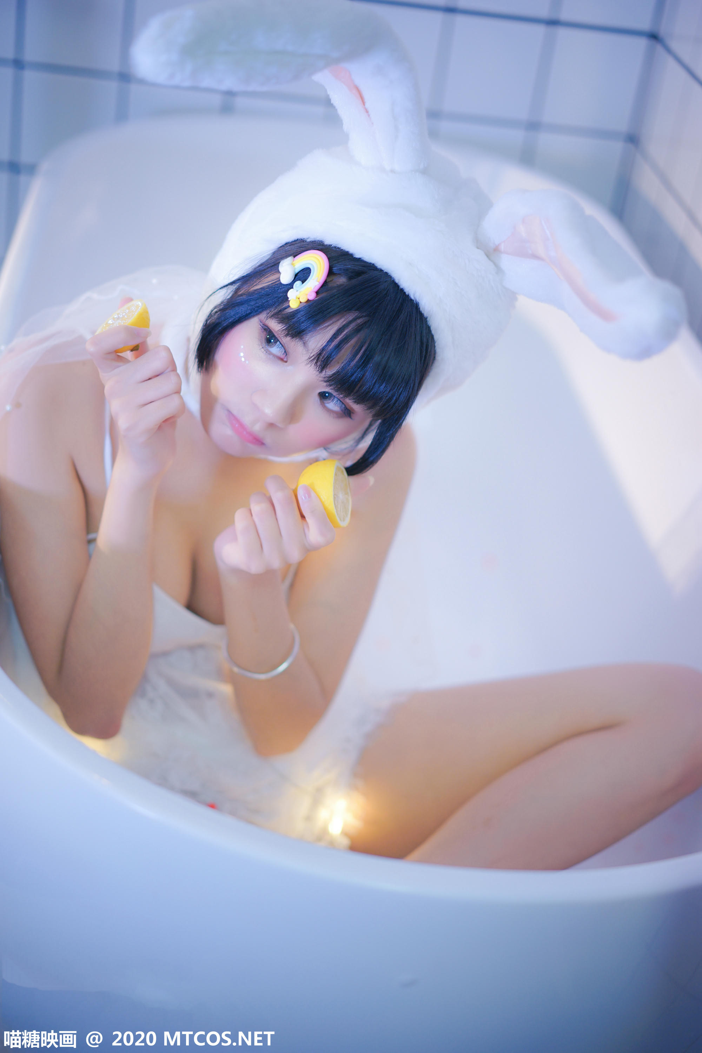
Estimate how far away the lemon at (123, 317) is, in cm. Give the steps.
Endpoints: (148, 310), (127, 348)
Physical span ~ 3.7 cm
Span in the image = sqrt((148 - 127)**2 + (348 - 310)**2) = 43 px
Focal length ~ 1610 px
Depth = focal length * physical span / span in the image = 1610 * 3.7 / 43 = 138.5 cm
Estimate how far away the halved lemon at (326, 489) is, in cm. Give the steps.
Endpoints: (333, 459), (333, 527)
Physical span ~ 5.5 cm
Span in the image = 527 - 459 = 68 px
Depth = focal length * physical span / span in the image = 1610 * 5.5 / 68 = 130.2 cm
